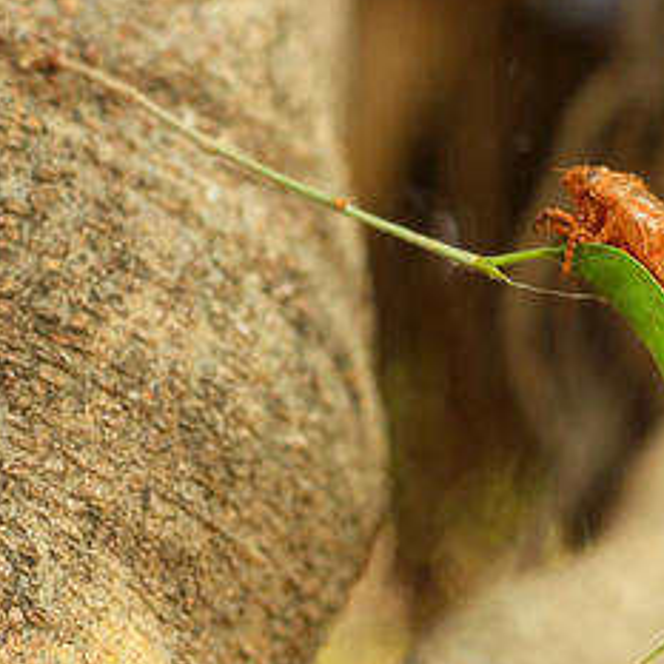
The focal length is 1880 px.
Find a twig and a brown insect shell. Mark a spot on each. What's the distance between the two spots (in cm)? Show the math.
Twig: at (303, 189), depth ≈ 22.3 cm
Brown insect shell: at (642, 232), depth ≈ 22.2 cm
Gap in the image plane ≈ 4.0 cm
Depth gap = 22.3 - 22.2 = 0.1 cm
Total distance = √(gap in the image plane² + depth gap²) = √(4.0² + 0.1²) = 4.0 cm
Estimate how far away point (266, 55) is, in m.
0.27
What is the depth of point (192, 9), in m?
0.26
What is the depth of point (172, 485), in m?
0.24
